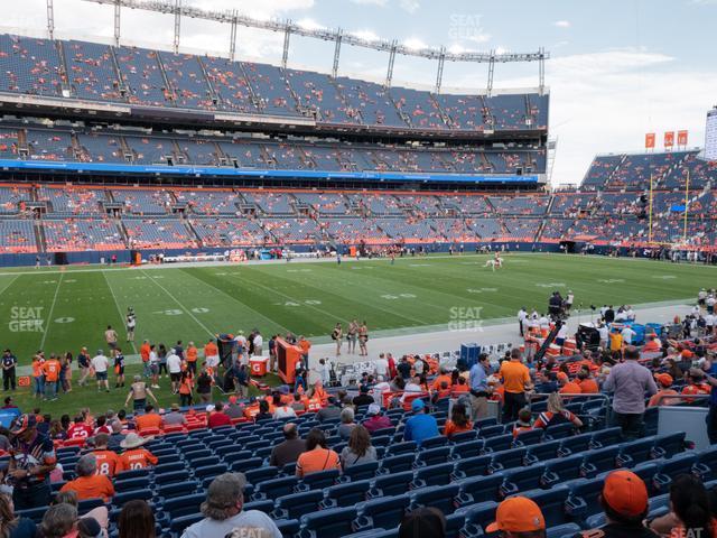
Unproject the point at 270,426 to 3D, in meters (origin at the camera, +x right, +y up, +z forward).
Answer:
(-1.73, -3.09, 10.62)

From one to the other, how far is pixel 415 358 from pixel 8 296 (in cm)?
2686

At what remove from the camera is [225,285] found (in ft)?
123

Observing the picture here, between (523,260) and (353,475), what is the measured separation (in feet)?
172

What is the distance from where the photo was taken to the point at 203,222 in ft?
202

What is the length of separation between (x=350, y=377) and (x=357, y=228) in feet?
167

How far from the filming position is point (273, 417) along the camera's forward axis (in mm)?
11570

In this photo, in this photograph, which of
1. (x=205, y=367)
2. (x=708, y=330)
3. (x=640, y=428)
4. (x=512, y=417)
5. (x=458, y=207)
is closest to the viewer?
(x=640, y=428)

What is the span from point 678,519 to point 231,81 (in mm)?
80409

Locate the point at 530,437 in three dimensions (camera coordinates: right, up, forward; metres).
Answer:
(2.41, -2.36, 7.58)

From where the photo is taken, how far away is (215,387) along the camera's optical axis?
59.3ft

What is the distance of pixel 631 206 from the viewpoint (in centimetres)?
7012

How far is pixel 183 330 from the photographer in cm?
2461

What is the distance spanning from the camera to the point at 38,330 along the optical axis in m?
24.4

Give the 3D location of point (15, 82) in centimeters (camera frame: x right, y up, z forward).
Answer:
(-3849, 2091, 6069)

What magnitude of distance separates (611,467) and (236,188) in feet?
225

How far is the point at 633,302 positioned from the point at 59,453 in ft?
99.1

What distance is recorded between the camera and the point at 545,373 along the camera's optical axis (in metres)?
12.3

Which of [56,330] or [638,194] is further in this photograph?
[638,194]

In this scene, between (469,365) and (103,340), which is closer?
(469,365)

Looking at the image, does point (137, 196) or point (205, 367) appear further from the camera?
point (137, 196)

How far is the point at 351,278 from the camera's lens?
1606 inches

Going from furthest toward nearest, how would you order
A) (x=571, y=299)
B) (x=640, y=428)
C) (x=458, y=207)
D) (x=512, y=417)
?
1. (x=458, y=207)
2. (x=571, y=299)
3. (x=512, y=417)
4. (x=640, y=428)
